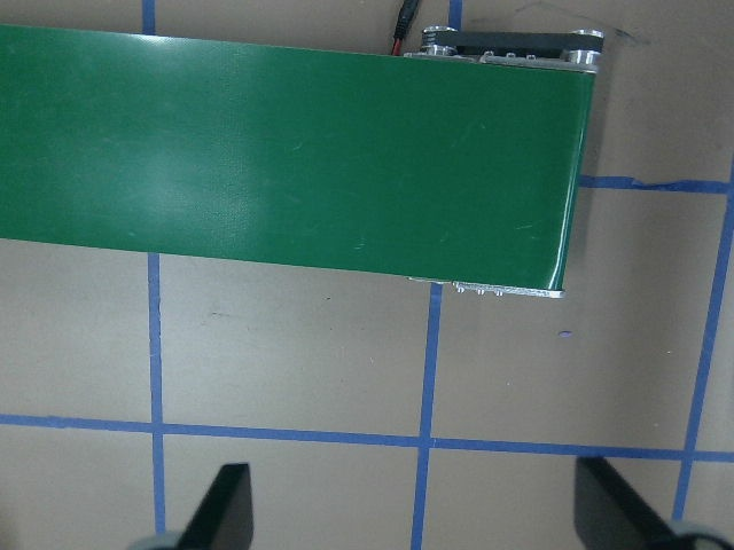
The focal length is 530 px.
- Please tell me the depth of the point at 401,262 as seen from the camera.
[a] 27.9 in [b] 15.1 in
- b
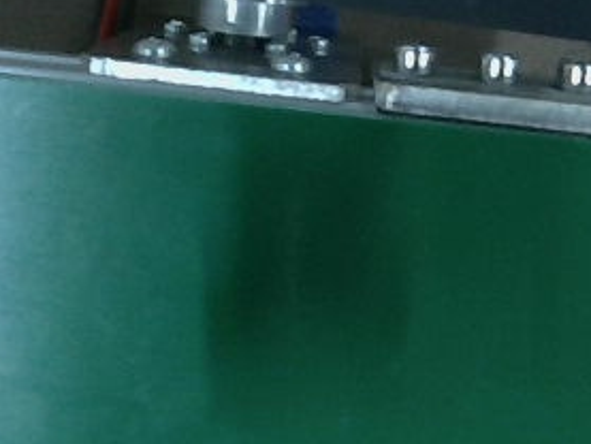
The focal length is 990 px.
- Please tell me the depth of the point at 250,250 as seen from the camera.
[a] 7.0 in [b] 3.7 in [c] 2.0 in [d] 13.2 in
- a
